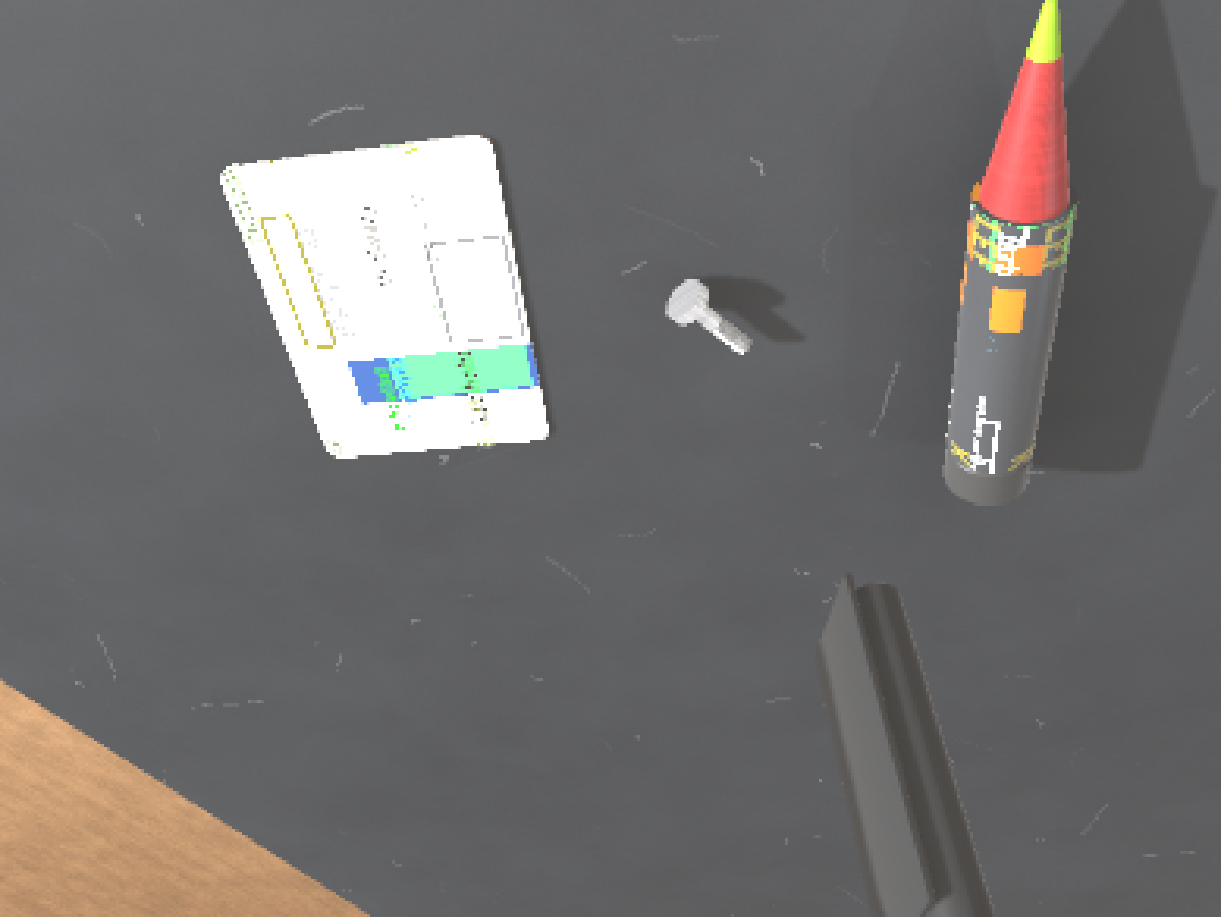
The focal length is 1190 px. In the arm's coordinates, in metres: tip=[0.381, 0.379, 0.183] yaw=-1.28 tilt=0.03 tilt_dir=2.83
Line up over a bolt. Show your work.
Bolt: at (698, 306)
Spot straight below the gripper: (446, 92)
Error right in the picture ≈ 0.051 m
Error up in the picture ≈ -0.042 m
Picture right, in the arm's axes = (cos(yaw), sin(yaw)) = (cos(-1.28), sin(-1.28)) = (0.287, -0.958)
Picture up, in the arm's axes = (-sin(yaw), cos(yaw)) = (0.958, 0.287)
Move = error right * picture right + error up * picture up = 0.051 * (0.287, -0.958) + (-0.042) * (0.958, 0.287) = (-0.026, -0.061) m
Goal = tip + move = (0.381, 0.379) + (-0.026, -0.061) = (0.355, 0.318) m
Distance to move = sqrt((-0.026)^2 + (-0.061)^2) = 0.066 m
Lined up before the move (within 0.02 m)? 0.066 >= 0.02, so no
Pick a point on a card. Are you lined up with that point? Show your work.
Card: at (393, 293)
Spot straight below the gripper: (446, 92)
Error right in the picture ≈ -0.011 m
Error up in the picture ≈ -0.049 m
Picture right, in the arm's axes = (cos(yaw), sin(yaw)) = (cos(-1.28), sin(-1.28)) = (0.287, -0.958)
Picture up, in the arm's axes = (-sin(yaw), cos(yaw)) = (0.958, 0.287)
Move = error right * picture right + error up * picture up = -0.011 * (0.287, -0.958) + (-0.049) * (0.958, 0.287) = (-0.050, -0.004) m
Goal = tip + move = (0.381, 0.379) + (-0.050, -0.004) = (0.331, 0.375) m
Distance to move = sqrt((-0.050)^2 + (-0.004)^2) = 0.050 m
Lined up (within 0.02 m)? 0.050 >= 0.02, so no
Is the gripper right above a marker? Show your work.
Marker: at (1012, 284)
Spot straight below the gripper: (446, 92)
Error right in the picture ≈ 0.107 m
Error up in the picture ≈ -0.027 m
Picture right, in the arm's axes = (cos(yaw), sin(yaw)) = (cos(-1.28), sin(-1.28)) = (0.287, -0.958)
Picture up, in the arm's axes = (-sin(yaw), cos(yaw)) = (0.958, 0.287)
Move = error right * picture right + error up * picture up = 0.107 * (0.287, -0.958) + (-0.027) * (0.958, 0.287) = (0.005, -0.110) m
Goal = tip + move = (0.381, 0.379) + (0.005, -0.110) = (0.386, 0.269) m
Distance to move = sqrt(0.005^2 + (-0.110)^2) = 0.110 m
Lined up (within 0.02 m)? 0.110 >= 0.02, so no
